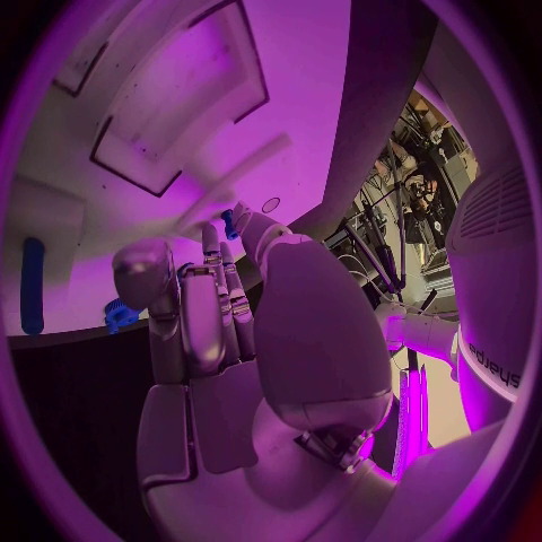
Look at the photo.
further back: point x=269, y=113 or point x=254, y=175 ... point x=254, y=175
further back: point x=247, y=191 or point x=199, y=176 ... point x=247, y=191
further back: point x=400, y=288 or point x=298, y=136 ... point x=400, y=288
